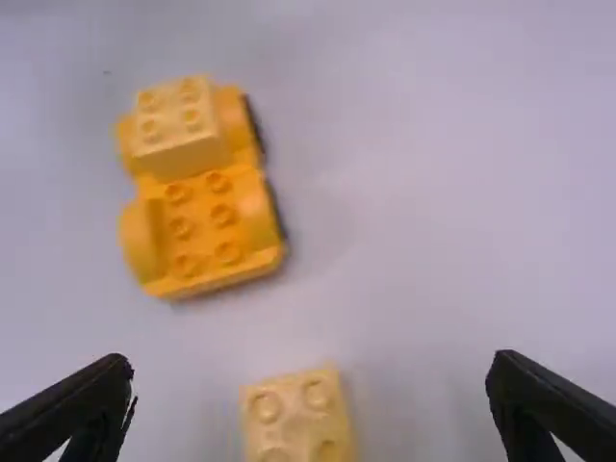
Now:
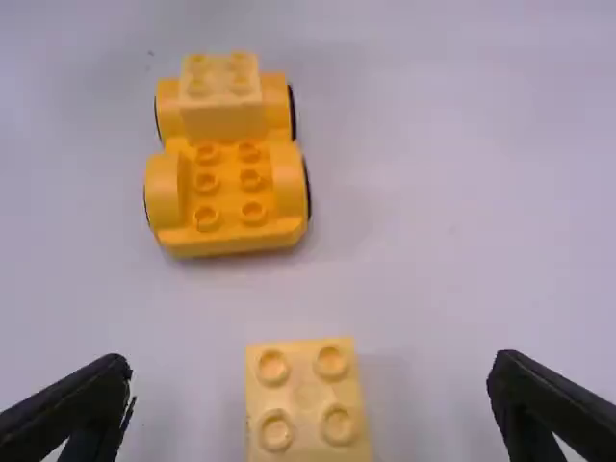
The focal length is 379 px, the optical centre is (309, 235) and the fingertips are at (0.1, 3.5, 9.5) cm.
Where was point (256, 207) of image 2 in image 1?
[228, 246]
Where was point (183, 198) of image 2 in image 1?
[158, 249]
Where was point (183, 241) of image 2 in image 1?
[165, 290]
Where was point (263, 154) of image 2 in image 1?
[230, 184]
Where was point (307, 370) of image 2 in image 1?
[296, 405]
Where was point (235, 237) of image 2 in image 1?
[214, 278]
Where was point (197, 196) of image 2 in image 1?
[173, 241]
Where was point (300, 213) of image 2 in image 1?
[274, 242]
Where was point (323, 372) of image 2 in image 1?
[311, 405]
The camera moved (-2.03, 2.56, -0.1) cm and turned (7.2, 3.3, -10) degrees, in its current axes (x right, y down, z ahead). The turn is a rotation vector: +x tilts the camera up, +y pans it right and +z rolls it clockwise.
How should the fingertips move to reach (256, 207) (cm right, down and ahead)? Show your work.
In image 1: (228, 246)
Lens distortion: small
With the camera's turn undone = (228, 246) rotated by (-7.2, -3.3, 10) degrees = (199, 278)
Disparity in y = 278 - 207 = 71 px
Pixels from centre = 278 - 235 = 43 px
Depth = (focal length * move down - pixels from centre * move ahead) / disparity = (379 * 2.56 - 43 * (-0.1)) / 71 = (970.24 - (-4.3)) / 71 = 974.54 / 71 = 13.7 cm
Right of the camera = (x - centre x) * depth / focal length = (256 - 309) * 13.7 / 379 = -1.9 cm
Down from the camera = (y - centre y) * depth / focal length = (207 - 235) * 13.7 / 379 = -1.0 cm
Offset = (right, down, depth) - fingertips = (-1.9, -1.0, 13.7) - (0.1, 3.5, 9.5) = (-2.0, -4.5, 4.2) cm
Between the fingers? no
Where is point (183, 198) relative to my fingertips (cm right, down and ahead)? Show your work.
In image 1: (158, 249)
Lens distortion: small
With the camera's turn undone = (158, 249) rotated by (-7.2, -3.3, 10) degrees = (126, 268)
Disparity in y = 268 - 198 = 70 px
Pixels from centre = 268 - 235 = 33 px
Depth = (focal length * move down - pixels from centre * move ahead) / disparity = (379 * 2.56 - 33 * (-0.1)) / 70 = (970.24 - (-3.3)) / 70 = 973.54 / 70 = 13.9 cm
Right of the camera = (x - centre x) * depth / focal length = (183 - 309) * 13.9 / 379 = -4.6 cm
Down from the camera = (y - centre y) * depth / focal length = (198 - 235) * 13.9 / 379 = -1.4 cm
Offset = (right, down, depth) - fingertips = (-4.6, -1.4, 13.9) - (0.1, 3.5, 9.5) = (-4.7, -4.9, 4.4) cm
Between the fingers? no
